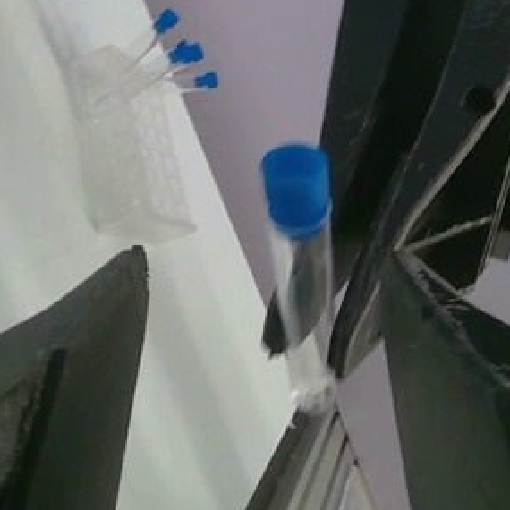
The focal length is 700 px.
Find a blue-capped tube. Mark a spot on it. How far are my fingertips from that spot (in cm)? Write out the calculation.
Where the fingertips would meet: pixel (260, 262), depth ≈ 14.9 cm
Blue-capped tube: pixel (296, 172), depth ≈ 13.2 cm
Ahead = object depth - fingertip depth = 13.2 - 14.9 = -1.7 cm
Right of the fingertips ≈ 0.7 cm
Down from the fingertips ≈ -1.9 cm
Straight-line distance = √(ahead² + right² + down²) = √((-1.7)² + 0.7² + (-1.9)²) = 2.6 cm
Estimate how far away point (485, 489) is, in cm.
7.1
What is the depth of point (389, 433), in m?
0.777
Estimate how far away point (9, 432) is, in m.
0.067
